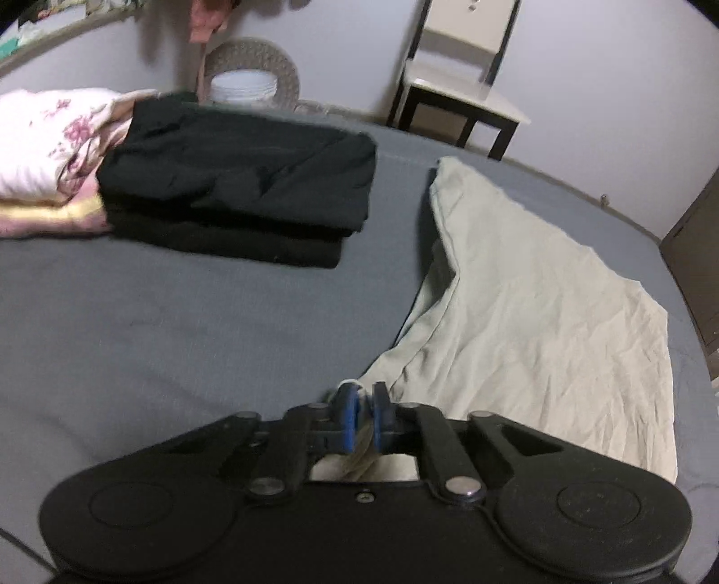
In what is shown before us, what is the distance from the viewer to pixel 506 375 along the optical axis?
0.676ft

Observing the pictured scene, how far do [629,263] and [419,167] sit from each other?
0.990 feet

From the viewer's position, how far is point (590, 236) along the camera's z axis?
0.345 metres

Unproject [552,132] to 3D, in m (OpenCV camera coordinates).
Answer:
(0.919, -0.874, 1.292)

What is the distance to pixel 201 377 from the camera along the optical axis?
188mm

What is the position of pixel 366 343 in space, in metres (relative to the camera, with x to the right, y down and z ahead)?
(0.000, 0.022, 0.217)

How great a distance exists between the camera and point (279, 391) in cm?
19.0

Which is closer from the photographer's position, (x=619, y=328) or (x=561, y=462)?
(x=561, y=462)

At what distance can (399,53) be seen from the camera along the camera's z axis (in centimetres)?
109.5

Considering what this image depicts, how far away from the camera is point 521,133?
1.330 meters

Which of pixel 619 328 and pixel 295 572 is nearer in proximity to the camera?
pixel 295 572

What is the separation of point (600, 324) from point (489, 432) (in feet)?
0.813

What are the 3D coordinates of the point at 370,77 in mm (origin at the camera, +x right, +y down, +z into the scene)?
(21, -1009, 1195)

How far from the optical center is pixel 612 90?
1.025m

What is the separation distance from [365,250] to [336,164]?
0.264 feet

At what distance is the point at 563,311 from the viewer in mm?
249

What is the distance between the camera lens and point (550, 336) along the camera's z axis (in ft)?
0.752

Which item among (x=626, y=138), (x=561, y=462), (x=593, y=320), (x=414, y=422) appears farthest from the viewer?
(x=626, y=138)

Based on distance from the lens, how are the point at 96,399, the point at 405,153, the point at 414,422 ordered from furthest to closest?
1. the point at 405,153
2. the point at 96,399
3. the point at 414,422

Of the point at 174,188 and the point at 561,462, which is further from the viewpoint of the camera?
the point at 174,188

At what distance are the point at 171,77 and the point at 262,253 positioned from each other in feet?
4.733

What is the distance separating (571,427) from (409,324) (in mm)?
138

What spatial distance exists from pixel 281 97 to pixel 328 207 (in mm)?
1399
